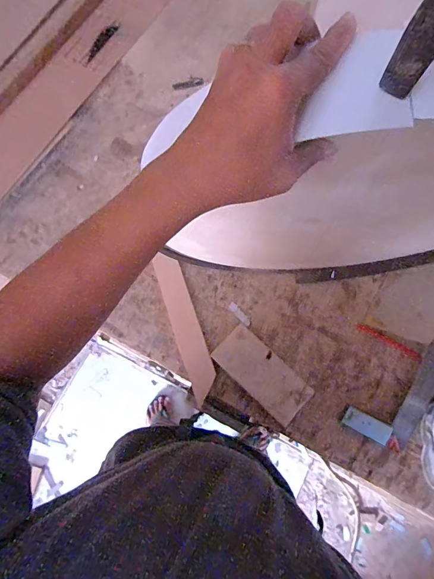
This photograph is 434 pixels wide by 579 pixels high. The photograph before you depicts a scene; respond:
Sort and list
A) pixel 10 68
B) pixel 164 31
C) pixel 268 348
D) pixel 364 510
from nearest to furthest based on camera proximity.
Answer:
pixel 268 348 < pixel 10 68 < pixel 164 31 < pixel 364 510

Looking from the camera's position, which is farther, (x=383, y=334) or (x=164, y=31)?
(x=164, y=31)

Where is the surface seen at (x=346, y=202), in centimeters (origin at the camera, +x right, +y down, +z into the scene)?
(24.4, -16.4, 67.7)

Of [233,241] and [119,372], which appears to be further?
[119,372]

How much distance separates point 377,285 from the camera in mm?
734

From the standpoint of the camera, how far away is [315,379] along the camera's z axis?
682 mm

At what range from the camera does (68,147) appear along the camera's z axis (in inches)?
31.32

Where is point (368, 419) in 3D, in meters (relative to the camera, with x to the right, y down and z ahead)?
(0.280, 0.239, 0.664)

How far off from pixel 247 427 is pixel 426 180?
0.526 meters

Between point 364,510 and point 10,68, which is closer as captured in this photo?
point 10,68

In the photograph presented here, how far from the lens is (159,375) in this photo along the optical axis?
1.406m

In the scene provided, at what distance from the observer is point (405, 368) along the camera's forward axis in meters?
0.680

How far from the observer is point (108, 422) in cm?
136.0

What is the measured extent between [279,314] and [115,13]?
81.3cm

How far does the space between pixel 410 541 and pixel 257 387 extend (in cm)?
109.8

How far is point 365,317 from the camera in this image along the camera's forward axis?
2.363 ft

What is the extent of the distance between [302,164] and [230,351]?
46.6cm

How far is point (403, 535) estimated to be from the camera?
1273 mm

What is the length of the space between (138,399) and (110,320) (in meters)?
0.787

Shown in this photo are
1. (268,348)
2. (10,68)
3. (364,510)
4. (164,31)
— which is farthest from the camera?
(364,510)

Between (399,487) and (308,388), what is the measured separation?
0.227m

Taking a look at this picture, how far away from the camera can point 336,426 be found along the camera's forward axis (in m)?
0.664

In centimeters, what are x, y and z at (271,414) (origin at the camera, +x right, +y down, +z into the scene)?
(10.1, 22.9, 66.0)
